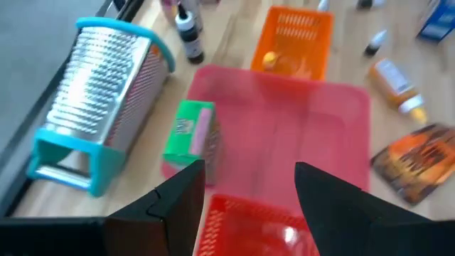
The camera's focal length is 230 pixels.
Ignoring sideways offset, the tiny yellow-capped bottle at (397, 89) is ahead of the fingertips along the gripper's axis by 10.3 inches.
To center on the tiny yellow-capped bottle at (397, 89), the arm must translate right.
